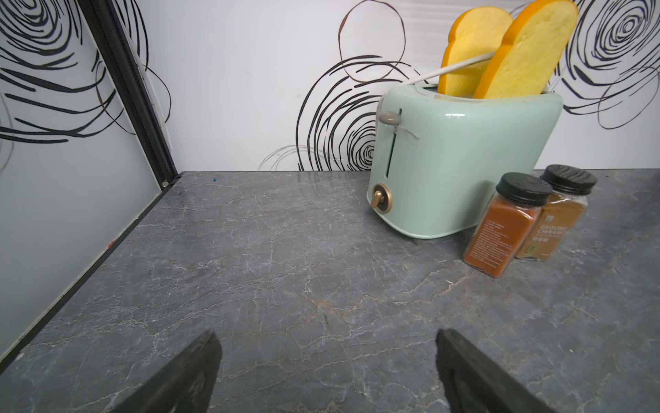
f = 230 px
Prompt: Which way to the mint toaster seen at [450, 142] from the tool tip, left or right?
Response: right

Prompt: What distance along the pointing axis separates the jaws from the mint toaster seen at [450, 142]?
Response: roughly 16.8 centimetres

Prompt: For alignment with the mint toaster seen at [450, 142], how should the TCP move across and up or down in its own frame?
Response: right: 12.1 centimetres and up: 4.0 centimetres

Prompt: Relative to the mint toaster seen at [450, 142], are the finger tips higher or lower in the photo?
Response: lower

